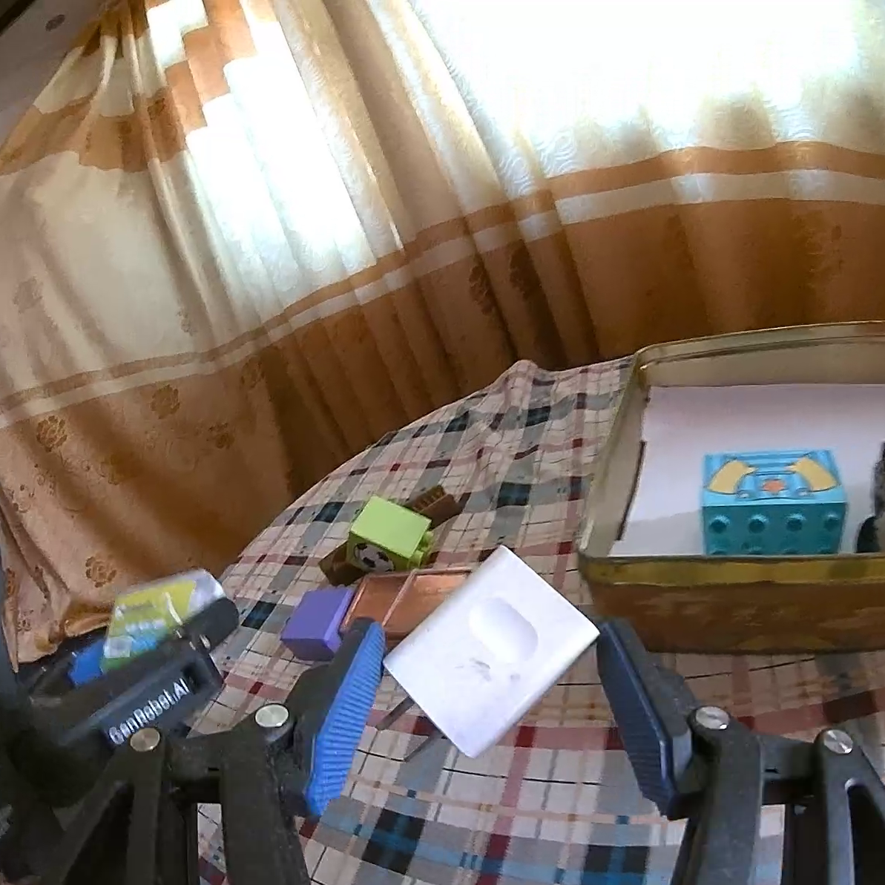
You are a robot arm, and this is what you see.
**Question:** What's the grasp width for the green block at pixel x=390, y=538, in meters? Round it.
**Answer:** It measures about 0.04 m.

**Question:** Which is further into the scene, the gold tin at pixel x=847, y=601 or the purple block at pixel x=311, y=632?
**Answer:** The purple block is the more distant one.

